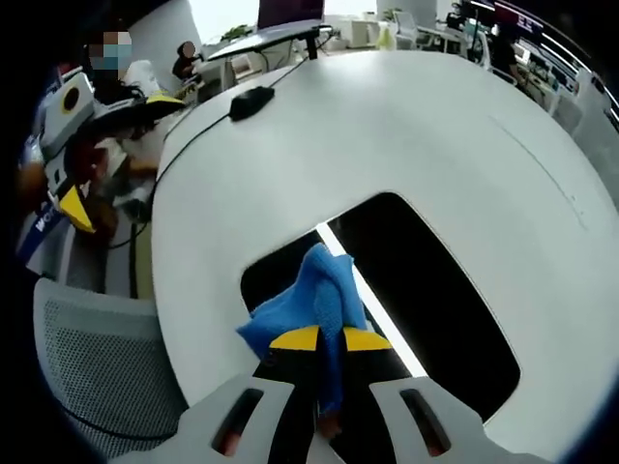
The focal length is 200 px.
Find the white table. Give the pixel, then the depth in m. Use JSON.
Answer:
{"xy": [406, 135], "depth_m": 0.215}

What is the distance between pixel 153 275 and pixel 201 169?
0.155 m

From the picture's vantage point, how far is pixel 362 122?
0.772ft

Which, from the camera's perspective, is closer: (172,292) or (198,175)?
(172,292)

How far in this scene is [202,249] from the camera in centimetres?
17.9

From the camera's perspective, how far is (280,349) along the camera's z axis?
0.261ft

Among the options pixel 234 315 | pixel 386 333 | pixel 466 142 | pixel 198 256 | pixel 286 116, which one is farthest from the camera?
pixel 286 116

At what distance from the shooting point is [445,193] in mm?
172

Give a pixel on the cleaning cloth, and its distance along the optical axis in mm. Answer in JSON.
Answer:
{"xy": [311, 296], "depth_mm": 123}

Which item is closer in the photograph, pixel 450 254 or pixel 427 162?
pixel 450 254

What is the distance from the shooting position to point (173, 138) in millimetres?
321

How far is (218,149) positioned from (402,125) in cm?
26.2

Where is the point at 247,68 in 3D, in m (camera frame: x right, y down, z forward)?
(-1.382, -3.119, 2.638)

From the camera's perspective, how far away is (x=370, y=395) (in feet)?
0.164

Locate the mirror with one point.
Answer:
[435,300]

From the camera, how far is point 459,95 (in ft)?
0.900

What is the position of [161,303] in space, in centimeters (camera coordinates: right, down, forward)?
(-16.9, 7.1, 15.8)

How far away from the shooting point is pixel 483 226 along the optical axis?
0.151 m

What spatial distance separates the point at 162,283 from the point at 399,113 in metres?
0.371

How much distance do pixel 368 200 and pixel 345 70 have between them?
15.42 inches
